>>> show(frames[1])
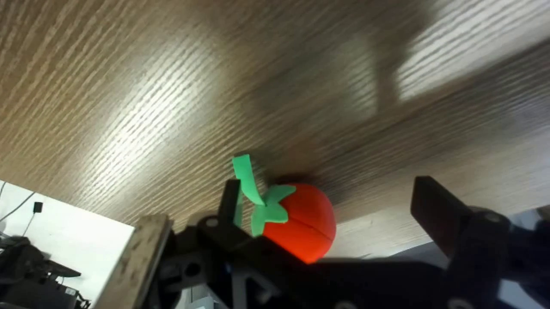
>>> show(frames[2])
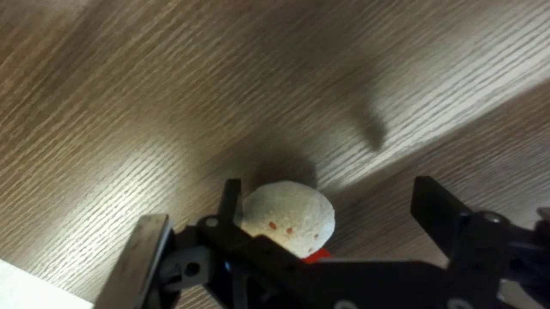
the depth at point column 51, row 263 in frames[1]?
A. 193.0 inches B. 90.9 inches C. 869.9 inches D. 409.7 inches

B

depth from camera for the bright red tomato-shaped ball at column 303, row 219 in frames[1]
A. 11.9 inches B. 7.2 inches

B

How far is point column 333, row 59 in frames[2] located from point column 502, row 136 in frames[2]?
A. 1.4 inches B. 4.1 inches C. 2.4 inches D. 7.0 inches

B

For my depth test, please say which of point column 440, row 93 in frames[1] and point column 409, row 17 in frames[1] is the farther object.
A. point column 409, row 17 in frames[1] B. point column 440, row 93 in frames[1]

B

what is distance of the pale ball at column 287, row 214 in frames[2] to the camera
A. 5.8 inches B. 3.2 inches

A

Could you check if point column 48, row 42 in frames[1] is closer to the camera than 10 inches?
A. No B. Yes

B

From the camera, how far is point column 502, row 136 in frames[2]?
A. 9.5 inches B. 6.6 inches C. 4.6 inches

B

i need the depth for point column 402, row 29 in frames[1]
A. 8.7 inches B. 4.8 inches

B

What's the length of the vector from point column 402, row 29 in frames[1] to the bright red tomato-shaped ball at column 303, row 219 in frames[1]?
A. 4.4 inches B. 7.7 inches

A

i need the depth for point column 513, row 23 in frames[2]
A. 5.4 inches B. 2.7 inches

A

